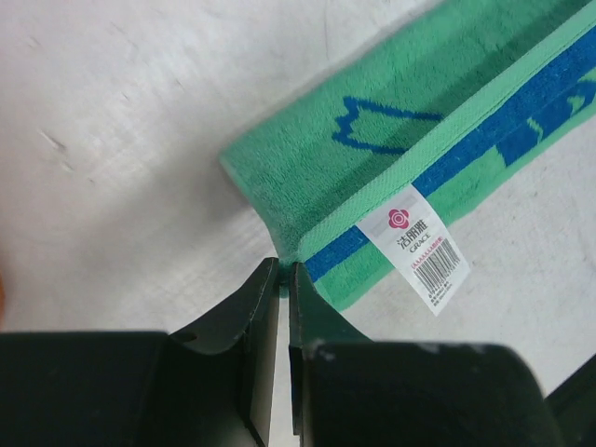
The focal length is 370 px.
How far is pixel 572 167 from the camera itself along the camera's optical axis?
27.7 centimetres

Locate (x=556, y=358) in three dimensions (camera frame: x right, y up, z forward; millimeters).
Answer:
(240, -120, 333)

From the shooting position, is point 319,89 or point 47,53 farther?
point 319,89

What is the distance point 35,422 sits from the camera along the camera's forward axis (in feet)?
0.097

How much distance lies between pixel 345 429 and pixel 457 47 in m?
0.243

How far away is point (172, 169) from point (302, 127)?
7.5cm

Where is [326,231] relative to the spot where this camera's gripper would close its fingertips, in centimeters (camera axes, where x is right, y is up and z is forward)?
(1.7, 1.6, 0.1)

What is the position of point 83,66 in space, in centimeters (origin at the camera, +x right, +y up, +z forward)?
(-10.3, 7.8, 17.5)

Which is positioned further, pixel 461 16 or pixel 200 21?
pixel 461 16

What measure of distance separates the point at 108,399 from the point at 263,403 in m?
0.052

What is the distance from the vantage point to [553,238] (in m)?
0.292

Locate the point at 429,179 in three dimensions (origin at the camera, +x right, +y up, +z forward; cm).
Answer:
(8.5, 3.1, 23.2)

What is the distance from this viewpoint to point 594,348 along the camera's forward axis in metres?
0.345

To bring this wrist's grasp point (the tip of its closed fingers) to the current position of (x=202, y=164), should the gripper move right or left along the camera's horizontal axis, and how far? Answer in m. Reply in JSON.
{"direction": "left", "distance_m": 0.047}

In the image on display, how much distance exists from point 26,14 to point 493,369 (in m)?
0.220

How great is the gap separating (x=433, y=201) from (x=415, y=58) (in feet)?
0.292

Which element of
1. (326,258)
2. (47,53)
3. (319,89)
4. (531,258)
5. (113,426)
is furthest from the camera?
(531,258)

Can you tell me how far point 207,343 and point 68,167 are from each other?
16.0 centimetres

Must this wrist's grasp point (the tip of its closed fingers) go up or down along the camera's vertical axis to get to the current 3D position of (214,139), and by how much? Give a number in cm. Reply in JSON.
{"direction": "up", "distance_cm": 6.6}

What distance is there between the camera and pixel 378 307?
0.261 m

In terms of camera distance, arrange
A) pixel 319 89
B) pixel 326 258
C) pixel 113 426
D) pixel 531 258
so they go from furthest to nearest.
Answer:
pixel 531 258, pixel 326 258, pixel 319 89, pixel 113 426

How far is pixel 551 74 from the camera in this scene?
0.787 ft

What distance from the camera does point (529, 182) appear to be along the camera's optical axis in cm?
26.9

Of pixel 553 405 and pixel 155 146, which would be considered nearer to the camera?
pixel 155 146

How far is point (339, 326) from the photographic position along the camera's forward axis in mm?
82

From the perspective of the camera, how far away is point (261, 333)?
0.078m

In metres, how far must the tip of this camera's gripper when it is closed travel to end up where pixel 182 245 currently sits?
0.087
